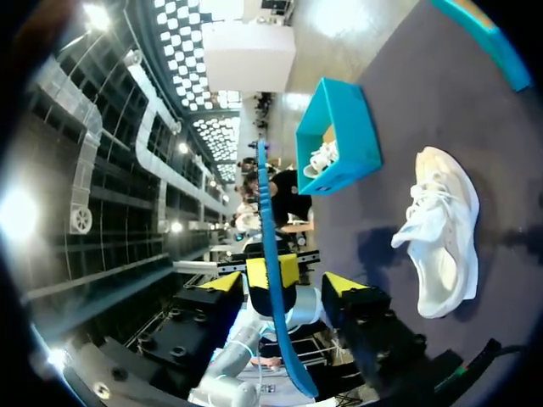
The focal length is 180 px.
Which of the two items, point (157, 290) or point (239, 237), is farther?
point (157, 290)

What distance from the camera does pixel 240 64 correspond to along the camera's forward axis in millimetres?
3897

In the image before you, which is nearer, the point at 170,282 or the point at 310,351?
the point at 310,351

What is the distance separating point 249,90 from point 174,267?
6839 millimetres

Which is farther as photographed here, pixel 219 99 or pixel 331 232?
pixel 219 99

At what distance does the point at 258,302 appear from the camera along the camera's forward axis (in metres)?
0.199

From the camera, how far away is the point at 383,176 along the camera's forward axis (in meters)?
0.417

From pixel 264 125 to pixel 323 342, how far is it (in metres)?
7.091

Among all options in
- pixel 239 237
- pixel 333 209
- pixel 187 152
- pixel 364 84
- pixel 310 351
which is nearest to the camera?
pixel 364 84

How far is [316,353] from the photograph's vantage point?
2.155 metres

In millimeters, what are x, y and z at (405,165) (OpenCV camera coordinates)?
(281, -99, 335)

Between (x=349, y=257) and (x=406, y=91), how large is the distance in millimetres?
553

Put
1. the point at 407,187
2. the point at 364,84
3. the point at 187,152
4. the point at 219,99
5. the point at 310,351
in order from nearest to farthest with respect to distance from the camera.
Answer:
the point at 407,187, the point at 364,84, the point at 310,351, the point at 219,99, the point at 187,152

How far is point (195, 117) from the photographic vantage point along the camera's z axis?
6053mm

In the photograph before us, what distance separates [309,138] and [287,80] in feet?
17.851

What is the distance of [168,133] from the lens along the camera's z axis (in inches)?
205.20

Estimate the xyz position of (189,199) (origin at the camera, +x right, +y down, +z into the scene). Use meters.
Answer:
(-3.892, -0.361, 6.691)

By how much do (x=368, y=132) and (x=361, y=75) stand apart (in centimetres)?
23.3

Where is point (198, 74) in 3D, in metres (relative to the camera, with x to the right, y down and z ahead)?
(-2.851, -4.489, 4.202)

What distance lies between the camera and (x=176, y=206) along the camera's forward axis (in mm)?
6126

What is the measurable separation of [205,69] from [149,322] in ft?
26.478

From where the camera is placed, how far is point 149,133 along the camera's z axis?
4158mm

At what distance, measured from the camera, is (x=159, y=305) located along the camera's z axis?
4361mm
